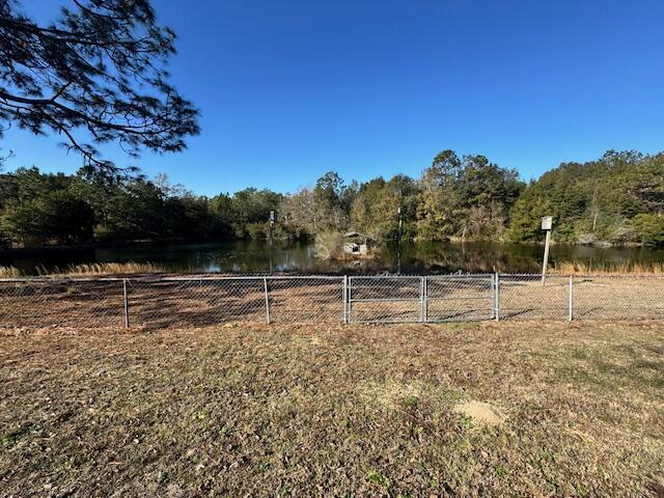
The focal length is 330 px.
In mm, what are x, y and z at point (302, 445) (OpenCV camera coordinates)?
(-244, 1622, 2682)

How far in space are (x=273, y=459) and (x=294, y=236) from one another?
149ft

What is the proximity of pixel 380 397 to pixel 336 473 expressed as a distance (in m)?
1.19

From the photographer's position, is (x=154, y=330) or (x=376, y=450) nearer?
(x=376, y=450)

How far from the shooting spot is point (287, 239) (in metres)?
47.1

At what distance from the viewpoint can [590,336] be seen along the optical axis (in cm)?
543

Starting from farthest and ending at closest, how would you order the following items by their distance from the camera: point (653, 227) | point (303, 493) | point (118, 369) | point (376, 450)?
1. point (653, 227)
2. point (118, 369)
3. point (376, 450)
4. point (303, 493)

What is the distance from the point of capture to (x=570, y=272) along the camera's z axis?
14734 millimetres

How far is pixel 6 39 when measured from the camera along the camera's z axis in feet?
18.6

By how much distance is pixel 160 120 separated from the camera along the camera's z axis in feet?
24.6

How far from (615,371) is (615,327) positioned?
101 inches

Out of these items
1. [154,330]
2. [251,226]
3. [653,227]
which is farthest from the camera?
[251,226]

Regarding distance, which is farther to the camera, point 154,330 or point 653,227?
point 653,227

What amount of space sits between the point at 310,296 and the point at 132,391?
585 centimetres

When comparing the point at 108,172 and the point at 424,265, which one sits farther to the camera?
the point at 424,265

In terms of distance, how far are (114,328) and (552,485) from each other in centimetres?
666

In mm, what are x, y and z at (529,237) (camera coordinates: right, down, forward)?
(25345, -1530, 41688)

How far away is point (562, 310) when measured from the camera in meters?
7.39

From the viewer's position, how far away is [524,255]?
28.2 m

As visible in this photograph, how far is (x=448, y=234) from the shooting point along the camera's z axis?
1996 inches

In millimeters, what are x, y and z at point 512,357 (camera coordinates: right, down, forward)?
(2516, 1515, 4543)

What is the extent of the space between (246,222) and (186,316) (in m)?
54.8

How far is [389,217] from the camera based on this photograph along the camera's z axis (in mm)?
47344
